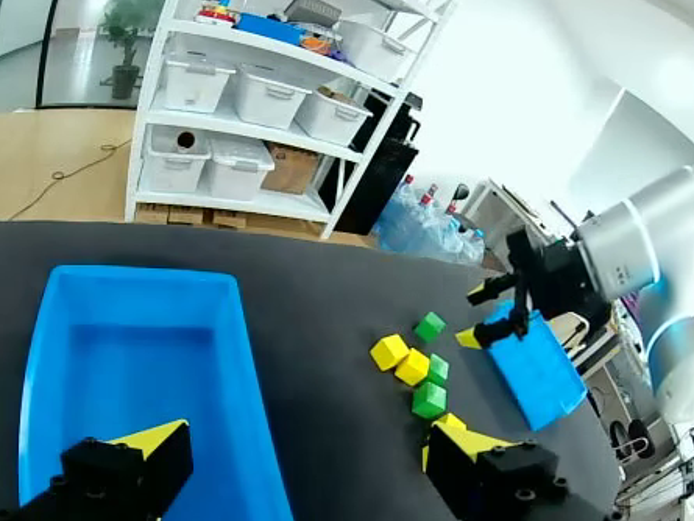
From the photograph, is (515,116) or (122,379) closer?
(122,379)

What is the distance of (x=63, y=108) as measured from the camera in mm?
1776

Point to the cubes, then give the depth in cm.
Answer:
(418, 370), 37.5 cm

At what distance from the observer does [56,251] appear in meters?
0.271

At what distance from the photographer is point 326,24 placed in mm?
1313

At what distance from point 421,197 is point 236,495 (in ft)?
6.578

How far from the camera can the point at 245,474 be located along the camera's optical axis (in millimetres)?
201

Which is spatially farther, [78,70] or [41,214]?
[78,70]

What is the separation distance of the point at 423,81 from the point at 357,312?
2163mm

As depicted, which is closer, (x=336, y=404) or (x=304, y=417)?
(x=304, y=417)

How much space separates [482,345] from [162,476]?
38.1 cm

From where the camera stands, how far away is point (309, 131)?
4.865ft

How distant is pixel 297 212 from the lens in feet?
5.651

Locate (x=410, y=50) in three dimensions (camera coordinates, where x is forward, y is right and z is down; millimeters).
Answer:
(1341, 334, -1024)

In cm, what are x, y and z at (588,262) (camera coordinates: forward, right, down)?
(29.4, 27.0, -0.9)

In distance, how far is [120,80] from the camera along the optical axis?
1912 millimetres

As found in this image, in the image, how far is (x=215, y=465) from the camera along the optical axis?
0.209 m

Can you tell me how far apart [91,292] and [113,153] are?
1.978 meters
